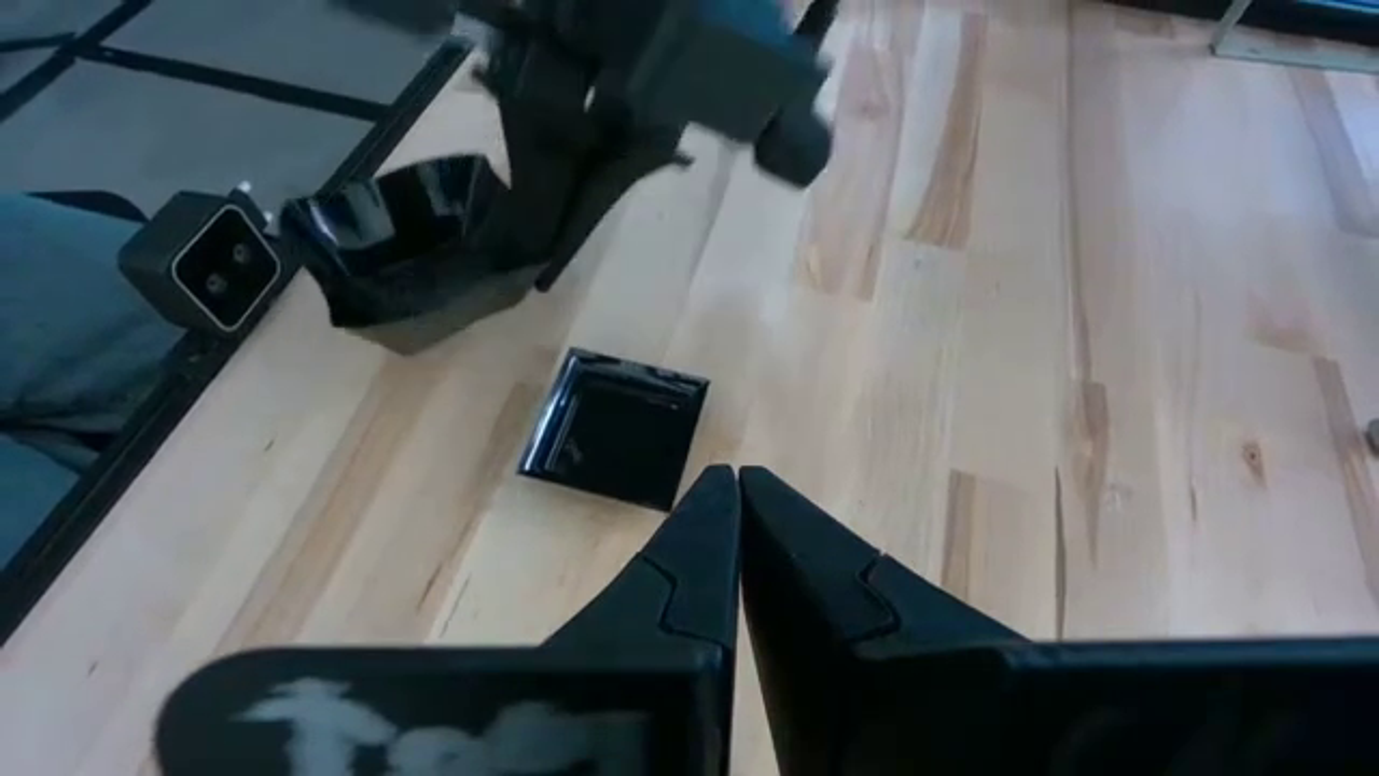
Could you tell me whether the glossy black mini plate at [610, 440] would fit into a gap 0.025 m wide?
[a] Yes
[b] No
[b]
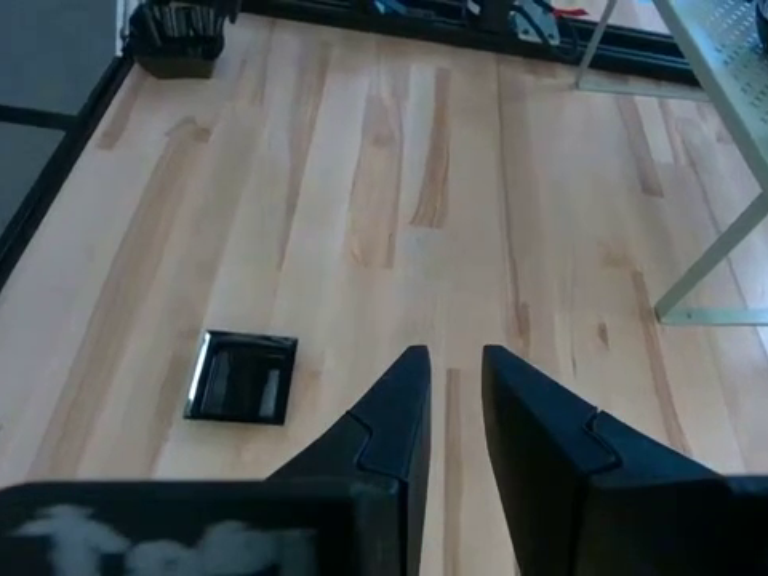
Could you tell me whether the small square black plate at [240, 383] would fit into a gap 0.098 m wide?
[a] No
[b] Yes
[b]
